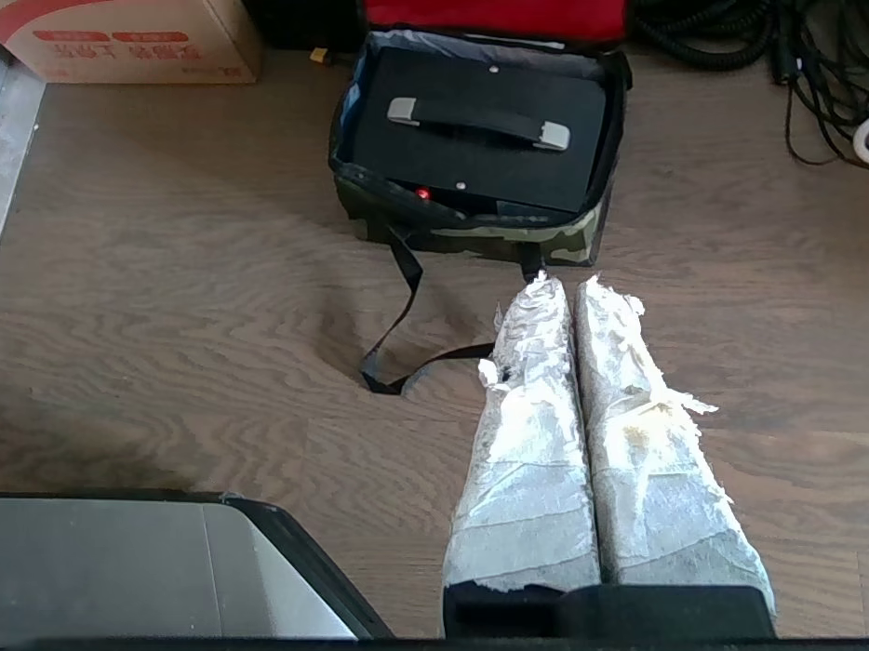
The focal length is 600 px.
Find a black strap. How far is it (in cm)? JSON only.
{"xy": [529, 249], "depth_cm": 63.0}
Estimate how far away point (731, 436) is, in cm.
68.4
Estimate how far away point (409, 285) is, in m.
0.675
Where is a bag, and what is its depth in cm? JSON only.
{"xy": [475, 133], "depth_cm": 63.8}
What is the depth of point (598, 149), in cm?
64.0
